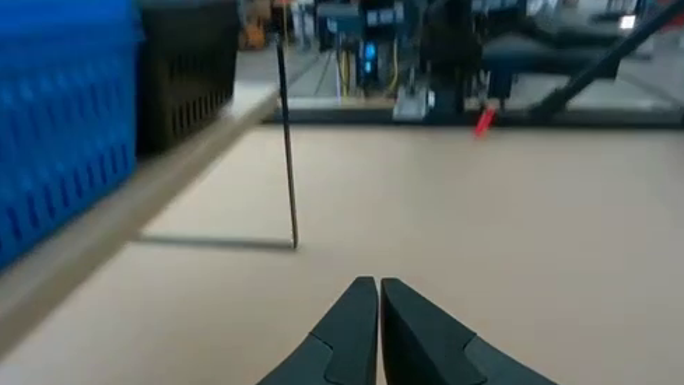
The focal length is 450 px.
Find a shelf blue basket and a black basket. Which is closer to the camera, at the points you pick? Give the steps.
Shelf blue basket: at (11, 66), depth ≈ 13.4 cm
Black basket: at (190, 25), depth ≈ 23.5 cm
Compare the depths: 13.4 < 23.5
Answer: shelf blue basket
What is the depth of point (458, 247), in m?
0.33
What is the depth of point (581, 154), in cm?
43.8
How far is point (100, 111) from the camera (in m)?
0.18
